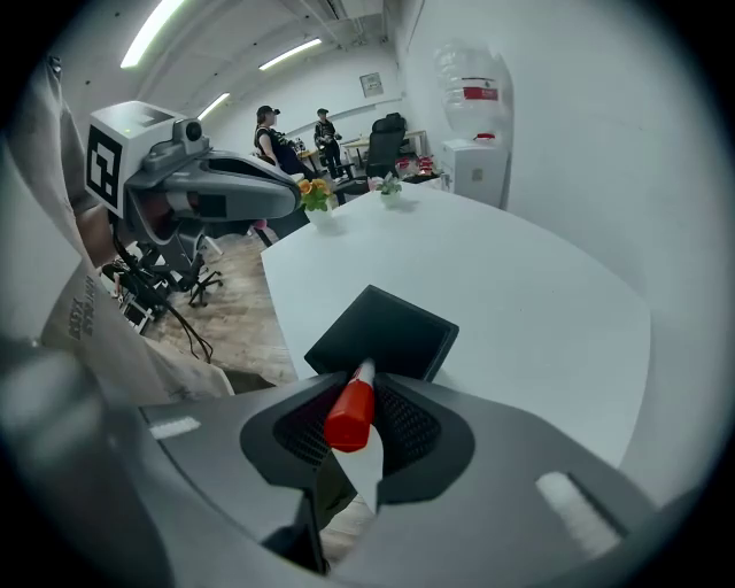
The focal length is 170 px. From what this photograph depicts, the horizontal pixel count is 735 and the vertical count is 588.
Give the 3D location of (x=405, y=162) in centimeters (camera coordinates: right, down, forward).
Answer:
(43.7, -140.3, 162.4)

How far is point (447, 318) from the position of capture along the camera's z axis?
0.242 meters

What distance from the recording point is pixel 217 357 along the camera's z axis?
4.310ft

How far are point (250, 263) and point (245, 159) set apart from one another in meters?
2.596

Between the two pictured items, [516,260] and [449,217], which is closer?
[516,260]

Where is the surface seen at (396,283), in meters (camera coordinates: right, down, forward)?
(0.055, -0.014, 0.307)

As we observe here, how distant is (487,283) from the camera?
10.26 inches

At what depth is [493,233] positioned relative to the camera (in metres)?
0.331

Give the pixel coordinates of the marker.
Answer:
(350,408)

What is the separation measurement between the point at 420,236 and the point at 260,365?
1.450m

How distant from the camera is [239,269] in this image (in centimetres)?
220.2

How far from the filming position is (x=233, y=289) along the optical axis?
1.917 metres

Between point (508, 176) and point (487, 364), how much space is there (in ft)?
3.146

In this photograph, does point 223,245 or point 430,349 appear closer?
point 430,349

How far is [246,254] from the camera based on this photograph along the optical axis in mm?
2449

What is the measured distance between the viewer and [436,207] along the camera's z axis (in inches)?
17.68

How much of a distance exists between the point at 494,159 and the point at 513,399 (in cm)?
96.2

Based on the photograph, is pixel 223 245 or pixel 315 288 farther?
pixel 223 245
